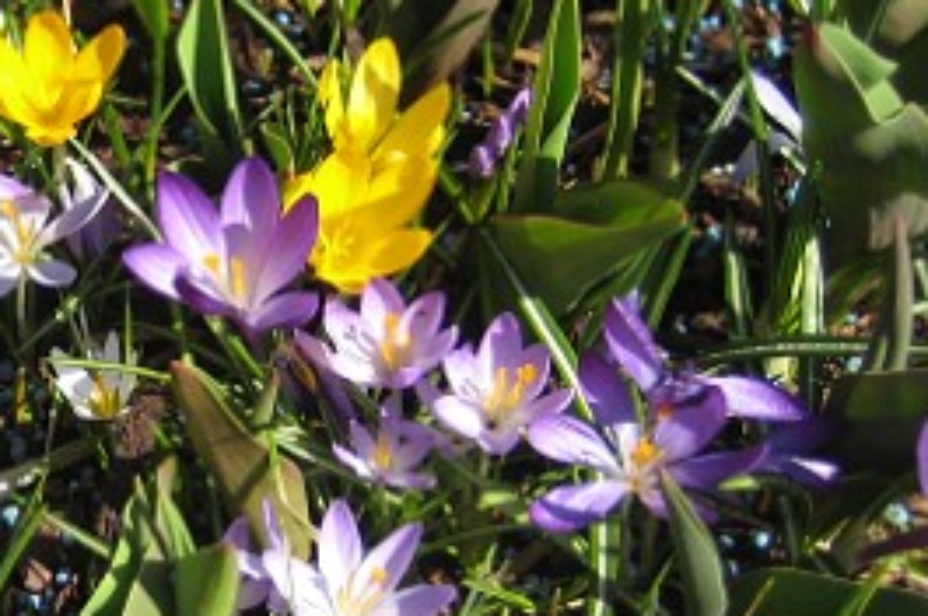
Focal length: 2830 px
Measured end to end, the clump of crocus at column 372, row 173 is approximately 6.6 cm.
